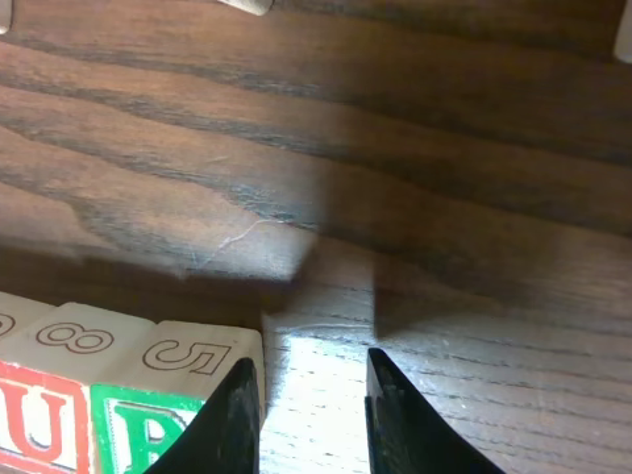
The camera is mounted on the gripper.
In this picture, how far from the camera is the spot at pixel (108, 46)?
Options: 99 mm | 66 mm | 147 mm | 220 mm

99 mm

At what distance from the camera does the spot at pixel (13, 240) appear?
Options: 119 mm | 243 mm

119 mm

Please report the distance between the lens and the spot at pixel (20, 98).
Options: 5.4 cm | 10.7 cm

10.7 cm

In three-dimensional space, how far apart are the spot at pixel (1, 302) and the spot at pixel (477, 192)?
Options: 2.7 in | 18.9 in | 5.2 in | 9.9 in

5.2 in

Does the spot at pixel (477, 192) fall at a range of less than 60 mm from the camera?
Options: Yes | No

No

